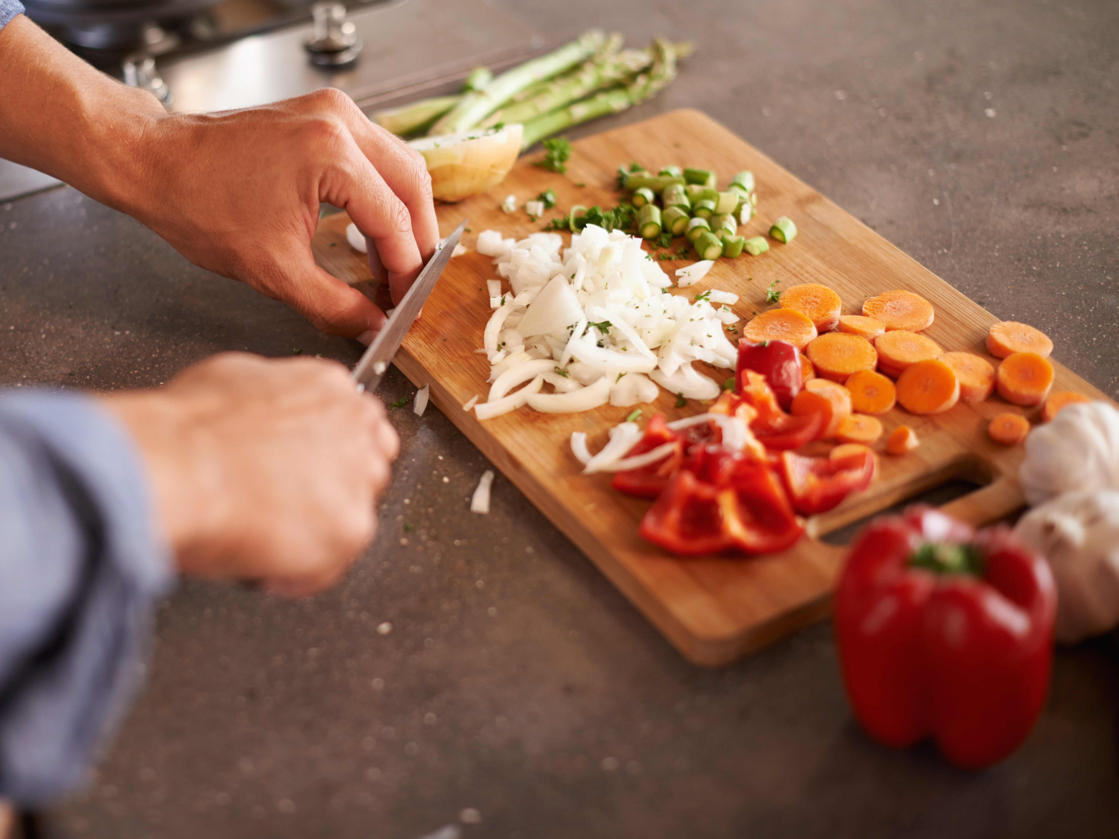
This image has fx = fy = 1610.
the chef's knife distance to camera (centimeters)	74.0
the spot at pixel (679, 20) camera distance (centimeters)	106.5
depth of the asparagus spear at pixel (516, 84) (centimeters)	95.0
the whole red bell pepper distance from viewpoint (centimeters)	56.1
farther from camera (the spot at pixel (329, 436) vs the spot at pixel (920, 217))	spot at pixel (920, 217)
